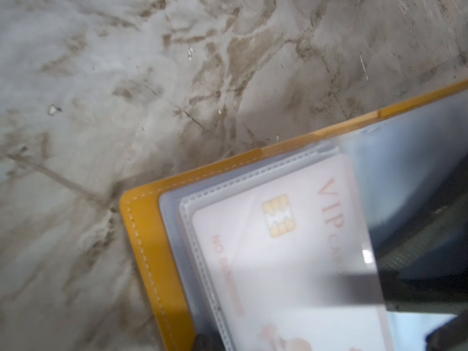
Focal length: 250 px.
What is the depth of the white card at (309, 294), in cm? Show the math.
True size ≈ 5.8 cm
Edges: (215, 317), (377, 278)
Size in the image = sqrt((377 - 215)^2 + (317 - 278)^2) = 167 px
Depth = focal length * true size / size in the image = 250 * 5.8 / 167 = 8.7 cm
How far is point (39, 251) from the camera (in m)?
0.08
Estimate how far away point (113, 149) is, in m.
0.09
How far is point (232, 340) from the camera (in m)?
0.08
